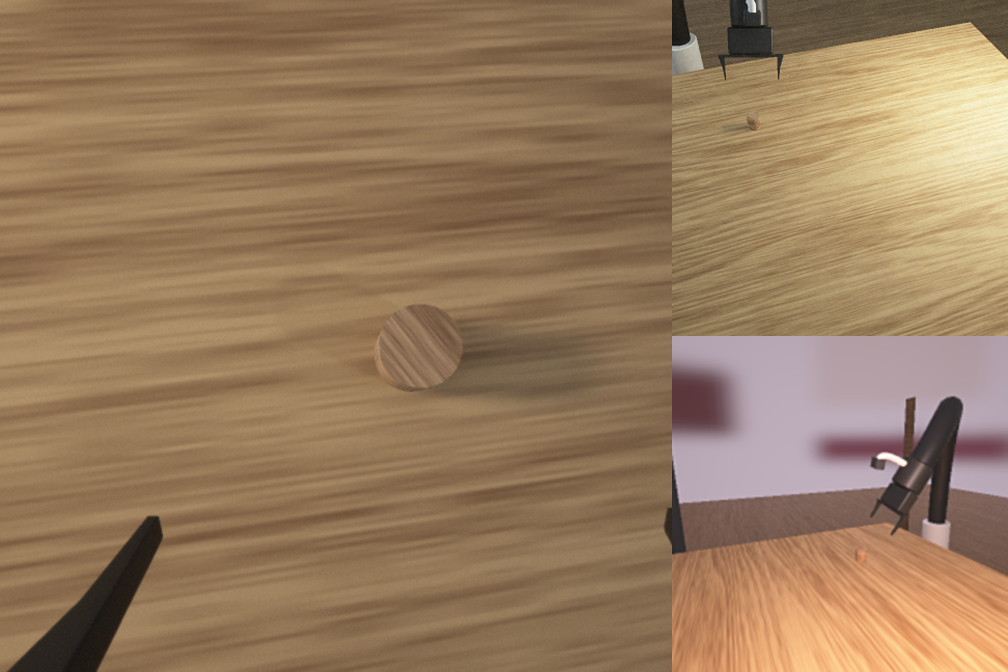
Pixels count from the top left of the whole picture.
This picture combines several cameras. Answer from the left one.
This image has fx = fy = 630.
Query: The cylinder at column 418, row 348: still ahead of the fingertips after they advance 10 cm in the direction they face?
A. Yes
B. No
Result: B.
